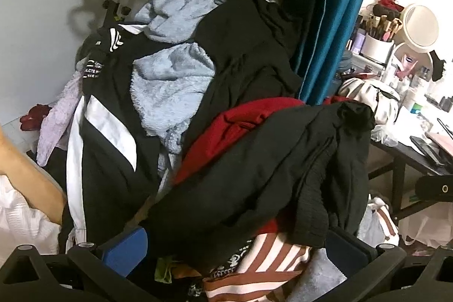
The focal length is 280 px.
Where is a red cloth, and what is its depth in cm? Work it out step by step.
Location: (239, 119)
Edges: (220, 113), (237, 140)
Apparent size = √((237 − 220)² + (140 − 113)²) = 32 px
Physical size ≈ 5.4 cm
Distance = focal length × physical size / apparent size = 280 × 5.4 / 32 = 47.2 cm
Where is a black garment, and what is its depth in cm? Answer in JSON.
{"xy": [305, 157], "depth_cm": 49.5}
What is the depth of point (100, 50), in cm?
52.2
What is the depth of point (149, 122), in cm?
43.4
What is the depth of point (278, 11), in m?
0.591
